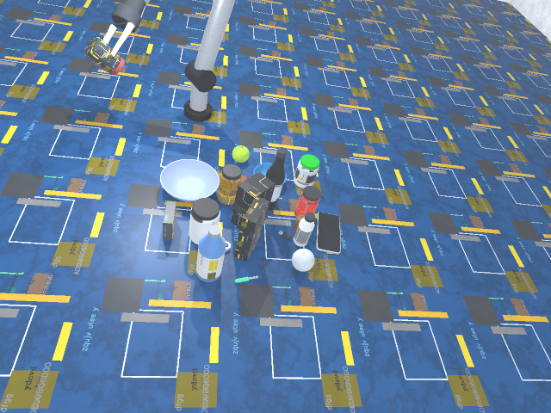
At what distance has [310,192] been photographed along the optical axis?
126.6cm

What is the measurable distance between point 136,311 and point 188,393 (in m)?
0.244

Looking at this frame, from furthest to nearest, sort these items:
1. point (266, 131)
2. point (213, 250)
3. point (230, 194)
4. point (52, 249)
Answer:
point (266, 131)
point (230, 194)
point (52, 249)
point (213, 250)

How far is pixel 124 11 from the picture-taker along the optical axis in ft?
3.982

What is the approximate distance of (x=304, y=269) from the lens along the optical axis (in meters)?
1.164

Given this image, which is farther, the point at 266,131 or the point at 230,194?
the point at 266,131

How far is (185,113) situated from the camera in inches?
61.51

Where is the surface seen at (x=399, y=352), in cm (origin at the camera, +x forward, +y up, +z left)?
(108.6, -39.0, -33.0)

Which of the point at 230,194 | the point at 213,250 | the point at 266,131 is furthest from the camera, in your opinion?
the point at 266,131

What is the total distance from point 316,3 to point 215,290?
2210 mm

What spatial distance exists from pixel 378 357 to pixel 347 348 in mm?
85

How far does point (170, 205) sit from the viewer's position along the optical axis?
1166 millimetres

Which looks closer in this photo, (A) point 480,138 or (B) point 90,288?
(B) point 90,288

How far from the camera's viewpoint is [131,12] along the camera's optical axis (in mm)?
1222

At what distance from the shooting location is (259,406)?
0.925 meters

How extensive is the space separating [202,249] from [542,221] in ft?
4.436

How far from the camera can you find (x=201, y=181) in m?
1.351

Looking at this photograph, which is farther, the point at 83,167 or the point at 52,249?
the point at 83,167

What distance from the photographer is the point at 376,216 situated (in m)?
1.419

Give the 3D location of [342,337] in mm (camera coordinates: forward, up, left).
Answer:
(1081, -349, -177)

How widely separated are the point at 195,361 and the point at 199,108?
3.119 ft

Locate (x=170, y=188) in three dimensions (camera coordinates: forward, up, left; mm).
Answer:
(1294, 59, 336)

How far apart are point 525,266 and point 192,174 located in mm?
1183
